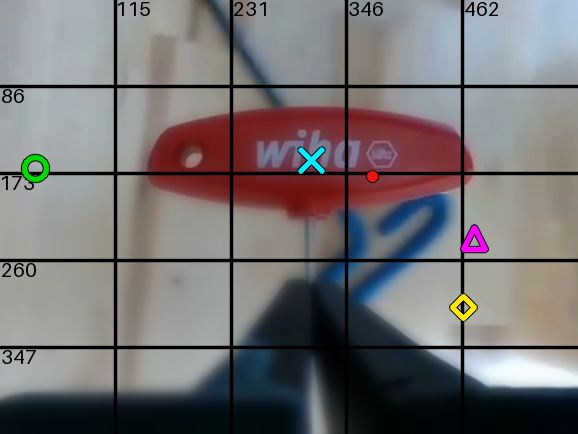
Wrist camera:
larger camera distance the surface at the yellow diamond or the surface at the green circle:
the surface at the yellow diamond
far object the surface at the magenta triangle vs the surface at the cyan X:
the surface at the magenta triangle
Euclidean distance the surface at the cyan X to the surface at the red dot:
1.4 cm
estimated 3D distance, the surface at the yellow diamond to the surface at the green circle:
22.7 cm
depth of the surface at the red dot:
10.0 cm
